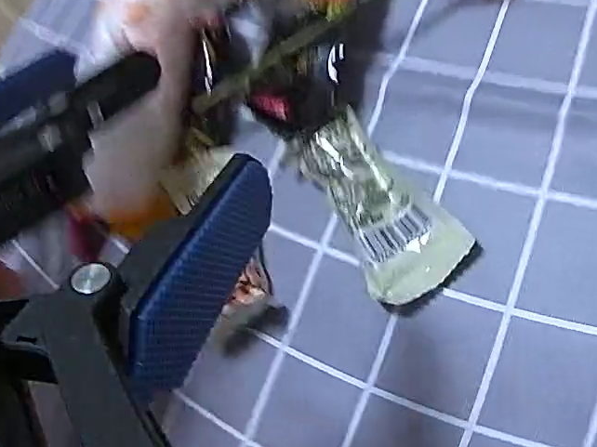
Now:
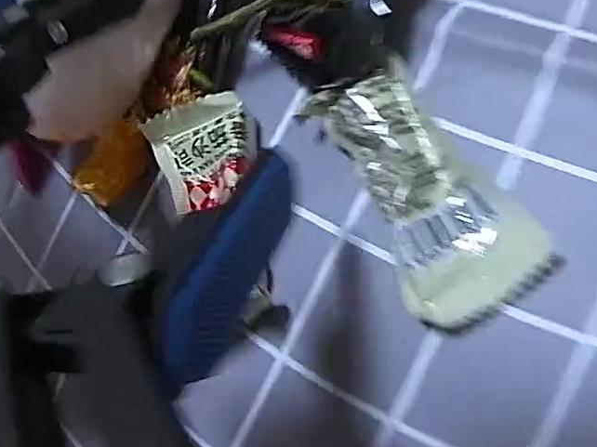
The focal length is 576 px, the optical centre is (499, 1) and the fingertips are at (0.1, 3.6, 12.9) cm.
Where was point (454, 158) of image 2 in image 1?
[399, 182]
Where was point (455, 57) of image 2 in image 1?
[395, 104]
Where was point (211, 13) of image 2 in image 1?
[208, 90]
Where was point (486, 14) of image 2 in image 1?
[415, 70]
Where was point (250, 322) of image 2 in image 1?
[252, 321]
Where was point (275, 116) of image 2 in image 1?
[264, 164]
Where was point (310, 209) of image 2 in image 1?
[290, 230]
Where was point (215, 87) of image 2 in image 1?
[216, 145]
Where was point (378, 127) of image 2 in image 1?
[339, 163]
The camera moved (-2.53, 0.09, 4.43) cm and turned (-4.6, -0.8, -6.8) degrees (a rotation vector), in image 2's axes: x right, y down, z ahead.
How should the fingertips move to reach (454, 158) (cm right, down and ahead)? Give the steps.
Same point in image 1: (399, 182)
Lens distortion: too large to triangulate
Estimated depth ≈ 14.5 cm
Right of the camera ≈ -1.2 cm
Down from the camera ≈ 4.1 cm
Offset = (right, down, depth) − fingertips = (-1.2, 4.1, 14.5) − (0.1, 3.6, 12.9) = (-1.3, 0.5, 1.6) cm
Would closing now pinch that exact spot? maybe
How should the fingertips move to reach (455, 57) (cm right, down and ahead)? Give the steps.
Same point in image 1: (395, 104)
Lens distortion: small
Corrected for the turn = (395, 104) rotated by (4.6, 0.8, 6.8) degrees = (396, 44)
Shift in x = 396 − 455 = -59 px
Pixels from centre = 396 − 499 = -103 px
Depth = (focal length × move right − pixels from centre × move ahead) / shift = (576 × (-2.53) − (-103) × 4.43) / (-59) = (-1457.28 − (-456.29)) / (-59) = -1000.99 / (-59) = 17.0 cm
Right of the camera = (x − centre x) × depth / focal length = (455 − 499) × 17.0 / 576 = -1.3 cm
Down from the camera = (y − centre y) × depth / focal length = (57 − 1) × 17.0 / 576 = 1.7 cm
Offset = (right, down, depth) − fingertips = (-1.3, 1.7, 17.0) − (0.1, 3.6, 12.9) = (-1.4, -1.9, 4.1) cm
Would closing now pinch that exact spot? no
